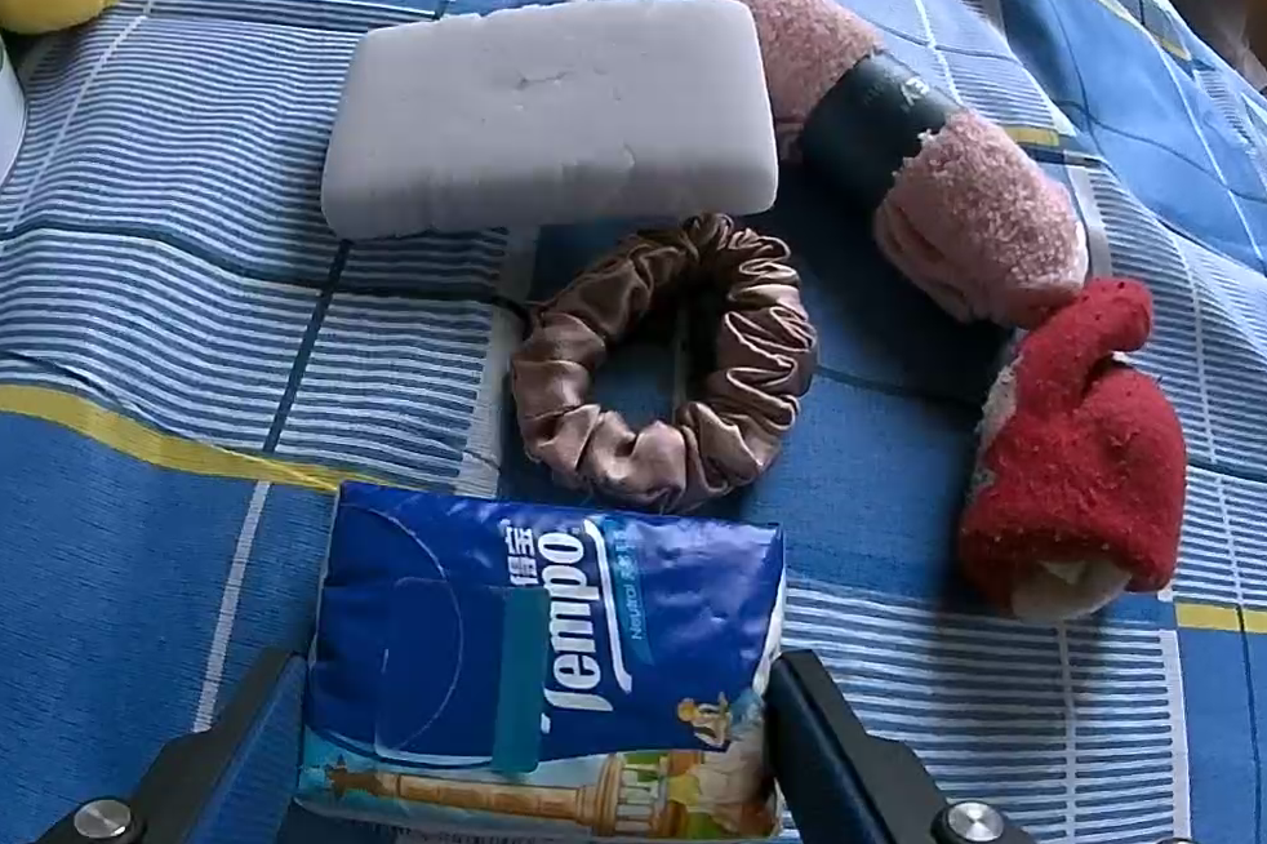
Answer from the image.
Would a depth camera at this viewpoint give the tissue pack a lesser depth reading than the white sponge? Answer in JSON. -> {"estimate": "yes"}
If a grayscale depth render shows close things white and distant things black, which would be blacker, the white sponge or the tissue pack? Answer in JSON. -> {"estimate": "the white sponge"}
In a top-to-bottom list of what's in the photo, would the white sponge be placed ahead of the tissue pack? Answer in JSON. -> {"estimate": "yes"}
